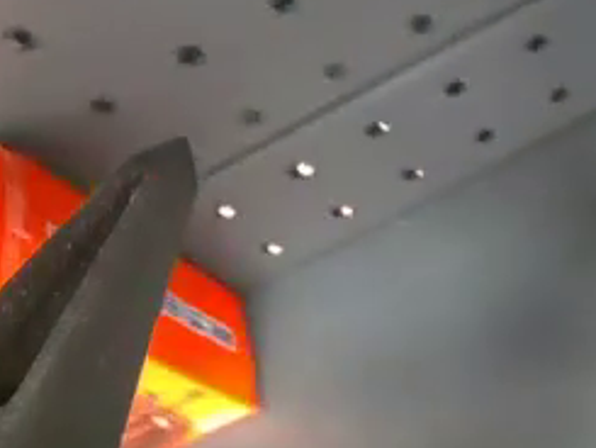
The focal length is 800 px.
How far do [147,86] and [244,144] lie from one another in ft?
0.103

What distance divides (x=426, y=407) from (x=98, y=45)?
0.408 feet

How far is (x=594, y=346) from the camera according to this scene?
202mm

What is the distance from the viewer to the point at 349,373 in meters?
0.235

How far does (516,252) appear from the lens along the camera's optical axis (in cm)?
22.6

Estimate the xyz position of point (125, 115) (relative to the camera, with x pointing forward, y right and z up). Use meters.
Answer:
(0.198, -0.040, 0.026)

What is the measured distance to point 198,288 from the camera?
23.9 cm

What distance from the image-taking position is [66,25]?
0.579 ft

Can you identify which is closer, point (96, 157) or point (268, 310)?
point (96, 157)

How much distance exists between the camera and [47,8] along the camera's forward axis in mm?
173

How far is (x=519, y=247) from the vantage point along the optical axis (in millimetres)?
226

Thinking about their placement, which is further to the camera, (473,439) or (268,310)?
(268,310)

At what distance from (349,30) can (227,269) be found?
9.3 centimetres

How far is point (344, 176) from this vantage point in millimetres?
231

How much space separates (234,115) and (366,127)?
0.118 feet

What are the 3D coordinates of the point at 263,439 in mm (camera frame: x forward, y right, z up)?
(239, -9, -63)

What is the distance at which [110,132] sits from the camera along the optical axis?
202 millimetres

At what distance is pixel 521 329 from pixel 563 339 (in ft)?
0.039

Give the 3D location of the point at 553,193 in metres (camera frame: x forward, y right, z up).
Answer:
(0.228, 0.076, 0.009)

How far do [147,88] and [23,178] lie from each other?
3.4cm

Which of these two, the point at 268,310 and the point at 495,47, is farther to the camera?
the point at 268,310
